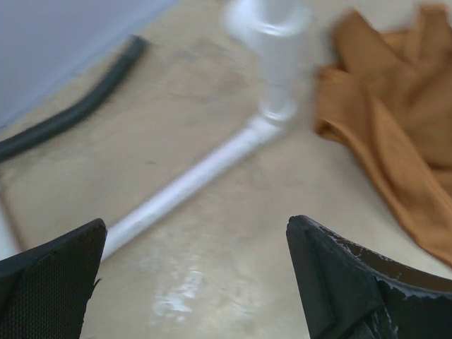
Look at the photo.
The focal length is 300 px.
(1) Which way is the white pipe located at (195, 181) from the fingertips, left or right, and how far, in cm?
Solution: About 1.6 cm to the left.
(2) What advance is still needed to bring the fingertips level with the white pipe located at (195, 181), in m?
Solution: 0.139 m along the approach axis.
